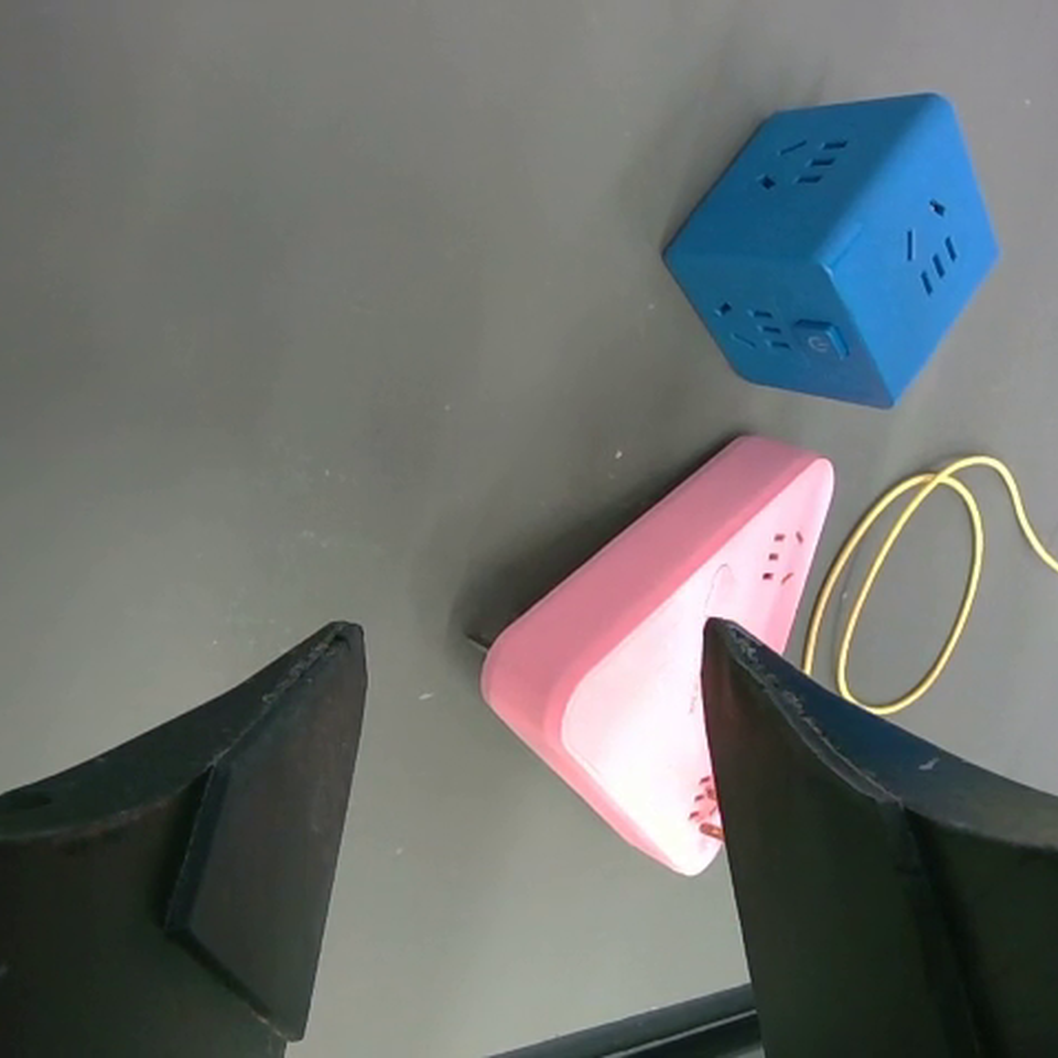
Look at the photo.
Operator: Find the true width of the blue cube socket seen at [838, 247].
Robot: 3.0 inches.
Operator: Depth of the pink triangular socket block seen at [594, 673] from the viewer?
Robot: 8.5 inches.
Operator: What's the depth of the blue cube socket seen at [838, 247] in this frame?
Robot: 8.2 inches.
